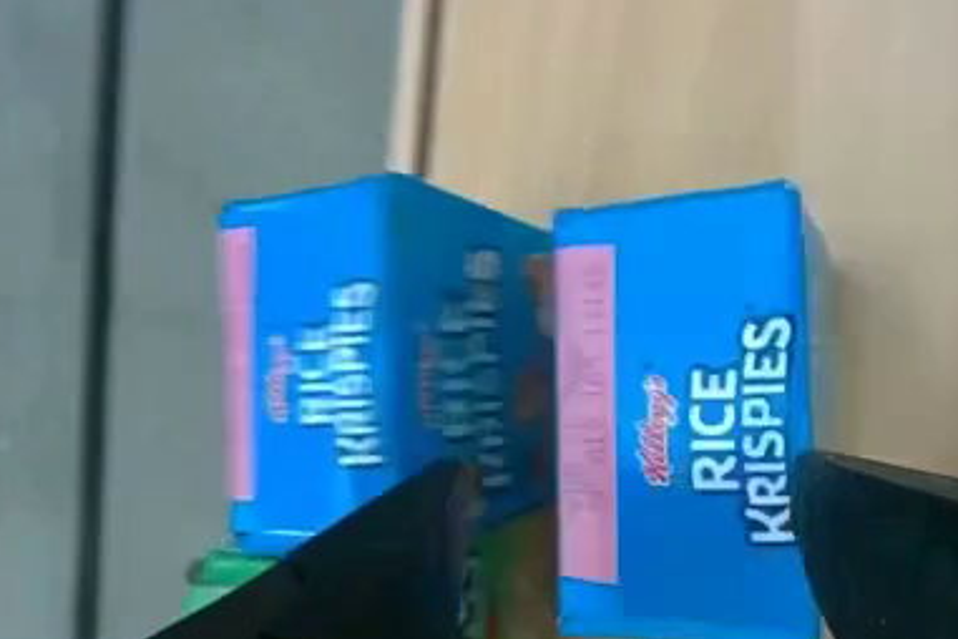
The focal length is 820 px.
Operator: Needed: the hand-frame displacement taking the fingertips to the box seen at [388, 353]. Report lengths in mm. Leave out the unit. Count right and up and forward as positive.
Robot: [-41, 3, 47]
